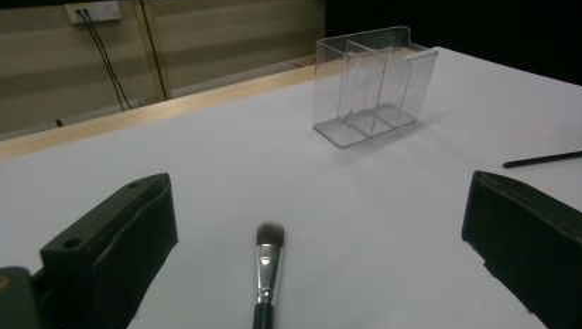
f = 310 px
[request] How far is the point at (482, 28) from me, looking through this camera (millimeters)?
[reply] Roughly 810 millimeters from the viewpoint.
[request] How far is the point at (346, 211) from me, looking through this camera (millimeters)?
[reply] Roughly 258 millimeters from the viewpoint.
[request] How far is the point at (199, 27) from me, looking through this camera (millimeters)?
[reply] Roughly 1396 millimeters from the viewpoint.
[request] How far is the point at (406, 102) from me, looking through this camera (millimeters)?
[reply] Roughly 346 millimeters from the viewpoint.
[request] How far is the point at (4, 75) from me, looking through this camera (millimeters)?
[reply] Roughly 1063 millimeters from the viewpoint.
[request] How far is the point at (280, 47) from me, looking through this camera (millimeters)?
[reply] Roughly 1678 millimeters from the viewpoint.
